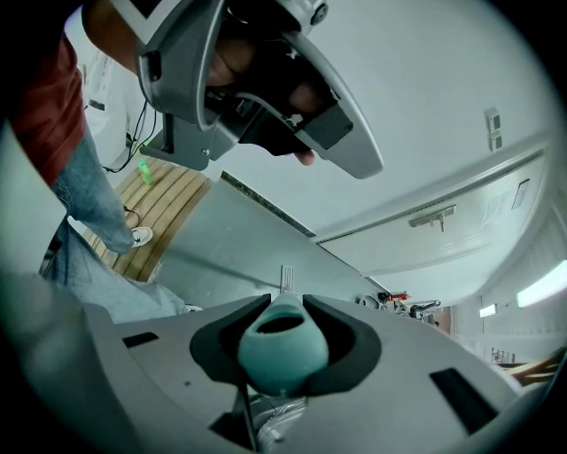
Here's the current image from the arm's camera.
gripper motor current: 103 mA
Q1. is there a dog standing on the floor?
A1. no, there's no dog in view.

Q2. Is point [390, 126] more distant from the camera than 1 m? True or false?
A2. false

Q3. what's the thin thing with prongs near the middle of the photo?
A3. it looks like a fork.

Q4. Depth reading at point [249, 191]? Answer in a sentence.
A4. The distance from the camera to point [249, 191] is 1.055 m.

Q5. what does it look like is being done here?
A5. someone seems to be using hand-held grippers to handle things on a tabletop.

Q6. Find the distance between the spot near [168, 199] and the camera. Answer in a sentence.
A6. From the lens, the spot near [168, 199] is about 0.786 m away.

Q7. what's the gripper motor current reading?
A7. 103 mA

